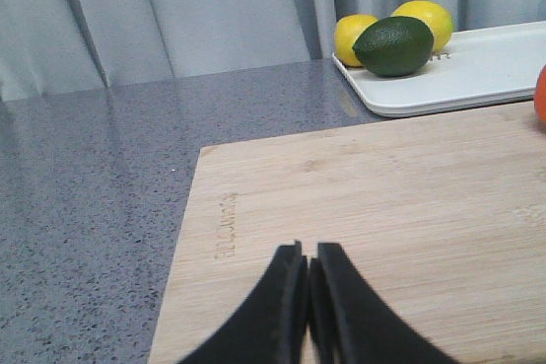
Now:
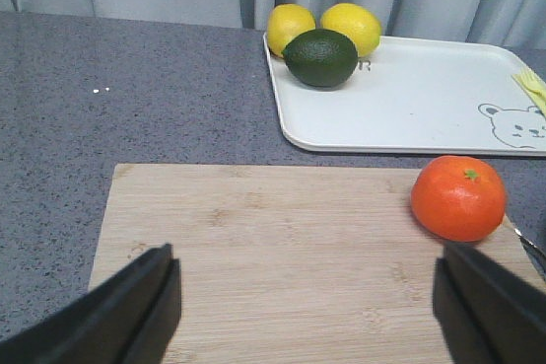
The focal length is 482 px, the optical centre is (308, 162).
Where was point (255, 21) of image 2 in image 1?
[322, 49]
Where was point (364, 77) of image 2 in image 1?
[444, 62]
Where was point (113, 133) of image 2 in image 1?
[198, 139]
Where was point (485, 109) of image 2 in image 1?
out of view
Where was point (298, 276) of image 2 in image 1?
[417, 194]
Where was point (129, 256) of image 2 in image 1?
[221, 205]
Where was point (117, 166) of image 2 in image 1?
[203, 148]
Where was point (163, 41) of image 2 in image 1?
[238, 80]
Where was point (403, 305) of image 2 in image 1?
out of view
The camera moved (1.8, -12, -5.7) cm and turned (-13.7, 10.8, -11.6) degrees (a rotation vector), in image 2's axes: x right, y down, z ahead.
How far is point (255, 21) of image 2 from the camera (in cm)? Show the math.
Match in image 1: (322, 49)
Lens distortion: small
With the camera's turn undone = (322, 49) rotated by (13.7, -10.8, 11.6) degrees = (265, -87)
Parallax in y = -87 - 21 = -108 px
Pixels from centre = -87 - 162 = -249 px
Depth = (focal length × move down - pixels from centre × move ahead) / parallax = (482 × (-12) - (-249) × (-5.7)) / (-108) = (-5784 - 1419.3) / (-108) = -7203.3 / (-108) = 66.7 cm
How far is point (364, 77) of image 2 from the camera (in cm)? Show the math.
Match in image 1: (444, 62)
Lens distortion: small
With the camera's turn undone = (444, 62) rotated by (13.7, -10.8, 11.6) degrees = (386, -37)
Parallax in y = -37 - 77 = -114 px
Pixels from centre = -37 - 162 = -199 px
Depth = (focal length × move down - pixels from centre × move ahead) / parallax = (482 × (-12) - (-199) × (-5.7)) / (-114) = (-5784 - 1134.3) / (-114) = -6918.3 / (-114) = 60.7 cm
